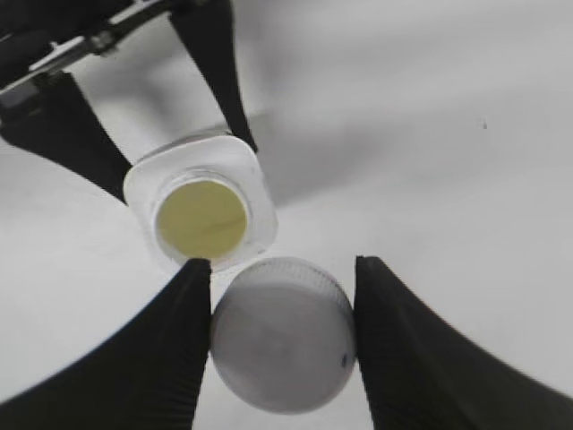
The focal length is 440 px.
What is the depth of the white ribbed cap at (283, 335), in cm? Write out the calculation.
Actual span ≈ 3.6 cm
Edges: (210, 335), (354, 335)
Apparent span = 354 − 210 = 144 px
Distance = focal length × actual span ÷ apparent span = 440 × 3.6 ÷ 144 = 11.0 cm
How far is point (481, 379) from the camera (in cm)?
6.7
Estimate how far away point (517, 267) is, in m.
0.28
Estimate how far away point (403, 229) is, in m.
0.28
